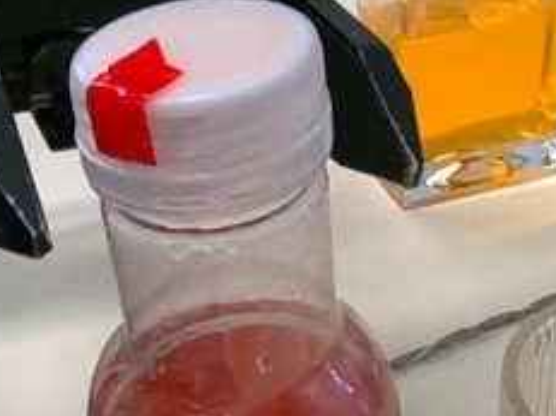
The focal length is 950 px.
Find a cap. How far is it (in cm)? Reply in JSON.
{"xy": [203, 109], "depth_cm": 12.6}
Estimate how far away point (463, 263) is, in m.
0.399
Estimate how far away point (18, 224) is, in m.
0.175
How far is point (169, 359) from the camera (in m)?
0.161
